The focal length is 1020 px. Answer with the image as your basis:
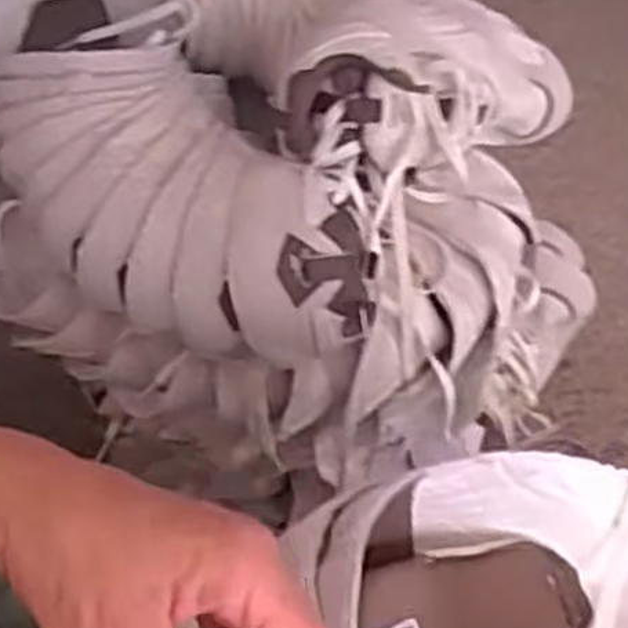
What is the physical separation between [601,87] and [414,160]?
829 mm

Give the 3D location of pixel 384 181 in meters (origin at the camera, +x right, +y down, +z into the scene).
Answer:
(0.045, -0.085, 0.652)

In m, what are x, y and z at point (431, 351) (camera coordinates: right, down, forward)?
(0.079, 0.025, 0.697)

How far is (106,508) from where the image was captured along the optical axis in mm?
323

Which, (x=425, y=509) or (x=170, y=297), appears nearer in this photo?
(x=425, y=509)

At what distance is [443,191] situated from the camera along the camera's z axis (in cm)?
68.7

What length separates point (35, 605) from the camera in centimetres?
31.4

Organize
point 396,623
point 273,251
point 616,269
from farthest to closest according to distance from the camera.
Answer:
1. point 616,269
2. point 273,251
3. point 396,623

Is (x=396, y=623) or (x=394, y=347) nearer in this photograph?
(x=396, y=623)

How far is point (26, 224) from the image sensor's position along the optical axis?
2.425 feet

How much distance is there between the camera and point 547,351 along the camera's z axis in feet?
2.974

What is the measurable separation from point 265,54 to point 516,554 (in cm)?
40.0

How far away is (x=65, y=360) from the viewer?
776mm

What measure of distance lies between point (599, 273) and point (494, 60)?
0.573 meters

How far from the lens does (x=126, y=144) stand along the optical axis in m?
0.645

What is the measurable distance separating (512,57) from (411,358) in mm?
211

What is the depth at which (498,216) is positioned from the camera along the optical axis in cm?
72.1

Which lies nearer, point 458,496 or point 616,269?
point 458,496

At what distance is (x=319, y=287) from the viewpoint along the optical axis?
590 millimetres

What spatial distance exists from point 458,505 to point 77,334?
0.371 meters

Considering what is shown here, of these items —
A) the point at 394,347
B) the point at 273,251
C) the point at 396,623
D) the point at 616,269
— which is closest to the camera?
the point at 396,623

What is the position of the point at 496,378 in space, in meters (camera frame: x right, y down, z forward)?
(0.162, 0.057, 0.915)

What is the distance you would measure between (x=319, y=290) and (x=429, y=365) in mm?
145
